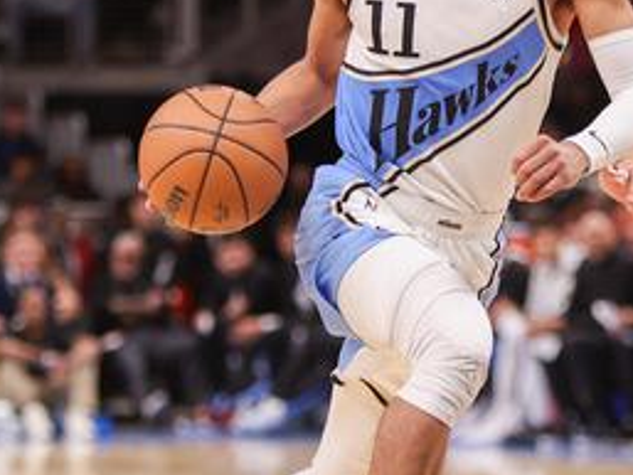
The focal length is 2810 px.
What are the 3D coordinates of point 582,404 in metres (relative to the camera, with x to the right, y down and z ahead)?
(1.70, 1.07, 17.95)

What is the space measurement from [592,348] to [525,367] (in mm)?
555

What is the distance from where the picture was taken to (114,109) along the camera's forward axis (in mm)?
23429

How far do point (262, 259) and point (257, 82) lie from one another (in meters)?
2.34

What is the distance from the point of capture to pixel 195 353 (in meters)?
19.6

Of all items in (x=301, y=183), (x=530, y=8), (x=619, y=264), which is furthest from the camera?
(x=301, y=183)

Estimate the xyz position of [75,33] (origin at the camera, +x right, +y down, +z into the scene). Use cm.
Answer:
(-199, -169, 2345)

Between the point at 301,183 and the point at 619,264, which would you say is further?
the point at 301,183

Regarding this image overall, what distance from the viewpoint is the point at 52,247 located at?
1998 cm

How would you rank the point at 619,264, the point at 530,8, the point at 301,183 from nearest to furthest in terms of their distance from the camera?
1. the point at 530,8
2. the point at 619,264
3. the point at 301,183

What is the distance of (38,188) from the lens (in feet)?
70.9

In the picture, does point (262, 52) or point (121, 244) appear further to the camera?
point (262, 52)

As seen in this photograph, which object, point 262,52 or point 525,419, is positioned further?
point 262,52

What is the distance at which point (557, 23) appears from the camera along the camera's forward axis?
6.35 meters

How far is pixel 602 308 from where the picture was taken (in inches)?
705

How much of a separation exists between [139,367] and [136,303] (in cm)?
45

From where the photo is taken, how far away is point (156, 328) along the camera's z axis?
774 inches

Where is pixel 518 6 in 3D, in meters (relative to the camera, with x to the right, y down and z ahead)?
(0.45, -0.52, 6.26)

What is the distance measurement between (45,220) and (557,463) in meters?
5.74

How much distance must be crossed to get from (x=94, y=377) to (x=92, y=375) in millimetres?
127

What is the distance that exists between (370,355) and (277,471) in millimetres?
8630

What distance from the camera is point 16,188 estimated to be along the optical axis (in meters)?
21.6

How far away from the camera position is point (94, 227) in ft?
70.7
